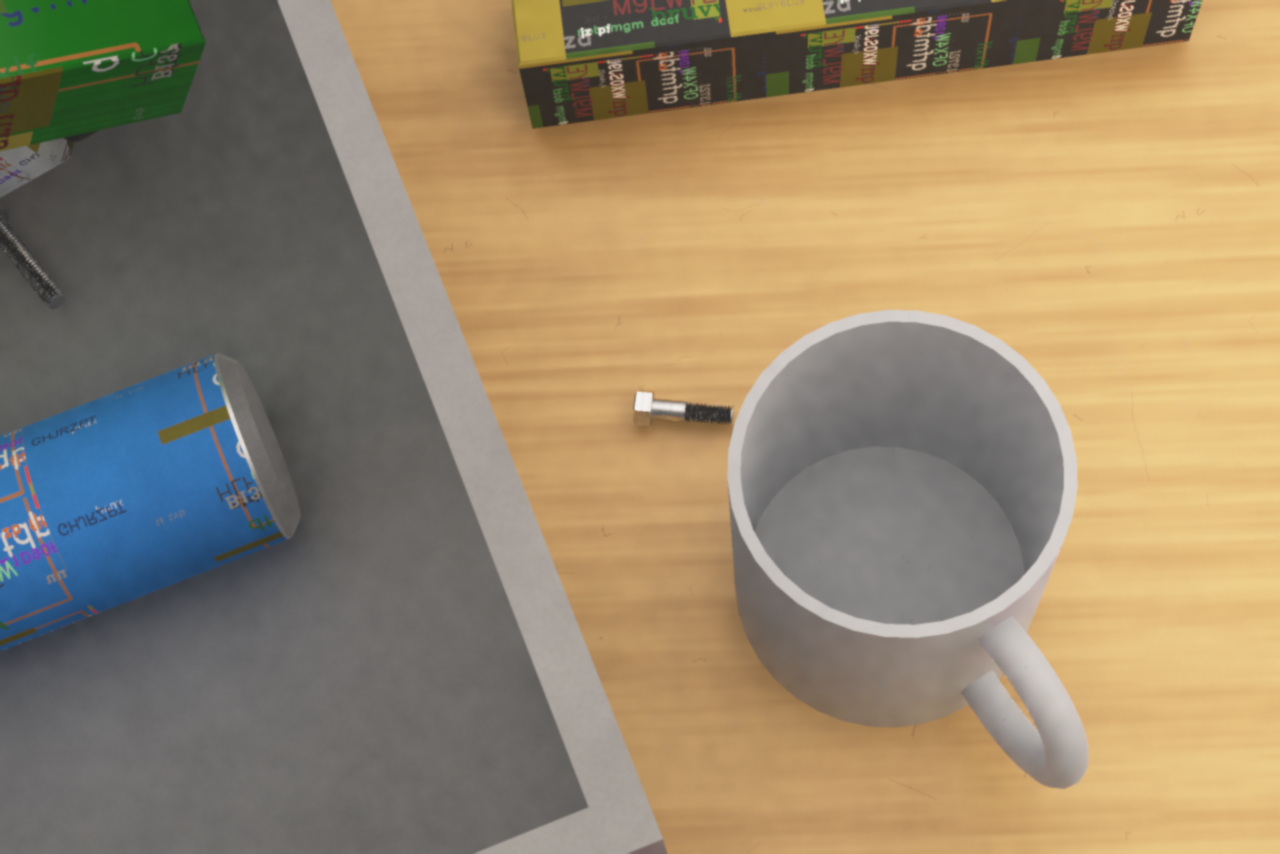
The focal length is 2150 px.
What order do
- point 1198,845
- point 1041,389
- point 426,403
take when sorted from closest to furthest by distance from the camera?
1. point 1041,389
2. point 1198,845
3. point 426,403

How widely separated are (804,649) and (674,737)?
0.06 metres

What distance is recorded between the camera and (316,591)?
588 millimetres

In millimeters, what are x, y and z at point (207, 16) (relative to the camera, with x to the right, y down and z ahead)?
(-132, -125, 655)

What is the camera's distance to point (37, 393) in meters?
0.61

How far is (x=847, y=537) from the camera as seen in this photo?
0.58 metres

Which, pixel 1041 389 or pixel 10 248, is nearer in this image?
pixel 1041 389

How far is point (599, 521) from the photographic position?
0.59m

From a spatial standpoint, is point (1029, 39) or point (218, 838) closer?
point (218, 838)

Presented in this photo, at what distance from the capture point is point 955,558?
579 mm

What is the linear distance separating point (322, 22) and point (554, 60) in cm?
20.9

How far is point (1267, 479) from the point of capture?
58.6 cm

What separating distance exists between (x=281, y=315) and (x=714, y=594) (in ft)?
0.49

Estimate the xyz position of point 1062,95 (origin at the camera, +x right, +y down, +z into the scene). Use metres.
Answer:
(0.124, -0.097, 0.631)

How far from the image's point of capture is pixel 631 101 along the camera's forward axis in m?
0.63

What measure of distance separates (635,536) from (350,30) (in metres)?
0.18

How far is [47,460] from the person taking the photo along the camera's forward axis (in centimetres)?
55.0
